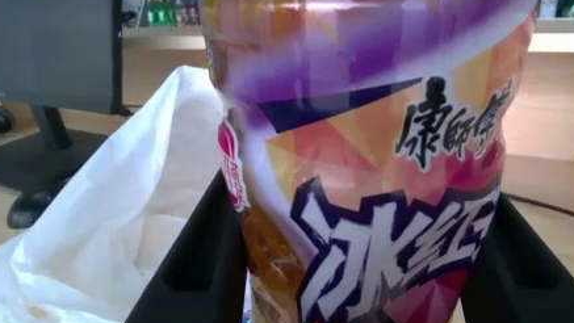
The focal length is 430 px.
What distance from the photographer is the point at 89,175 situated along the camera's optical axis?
42.4 cm

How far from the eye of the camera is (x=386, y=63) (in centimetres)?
6.1

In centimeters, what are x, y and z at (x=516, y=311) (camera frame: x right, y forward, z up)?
(4.0, 7.1, -2.6)

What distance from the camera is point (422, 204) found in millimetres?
72

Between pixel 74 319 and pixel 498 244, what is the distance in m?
0.31

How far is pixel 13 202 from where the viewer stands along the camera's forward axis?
1.791 feet

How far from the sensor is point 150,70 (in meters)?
0.78

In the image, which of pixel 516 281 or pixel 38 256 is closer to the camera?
pixel 516 281

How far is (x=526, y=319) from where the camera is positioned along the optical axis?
0.226 feet

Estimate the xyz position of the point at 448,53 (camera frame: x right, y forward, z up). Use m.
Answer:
(0.024, 0.061, 0.016)

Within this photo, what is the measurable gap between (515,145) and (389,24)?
590mm

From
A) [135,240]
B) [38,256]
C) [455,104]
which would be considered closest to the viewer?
[455,104]

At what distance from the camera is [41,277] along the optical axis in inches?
13.19

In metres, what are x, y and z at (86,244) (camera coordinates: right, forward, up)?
(-0.179, 0.392, -0.075)

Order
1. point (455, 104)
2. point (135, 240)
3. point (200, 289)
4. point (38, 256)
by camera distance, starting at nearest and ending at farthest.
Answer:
1. point (455, 104)
2. point (200, 289)
3. point (38, 256)
4. point (135, 240)

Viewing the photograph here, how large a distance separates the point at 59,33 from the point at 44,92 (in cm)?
8.8

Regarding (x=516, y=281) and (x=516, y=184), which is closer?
(x=516, y=281)

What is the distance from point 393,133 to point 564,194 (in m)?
0.50

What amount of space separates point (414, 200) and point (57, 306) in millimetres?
322

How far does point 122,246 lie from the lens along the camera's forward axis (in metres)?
0.42

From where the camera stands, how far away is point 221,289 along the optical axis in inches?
3.21

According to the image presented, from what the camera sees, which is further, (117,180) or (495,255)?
(117,180)

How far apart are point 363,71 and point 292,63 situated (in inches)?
0.42
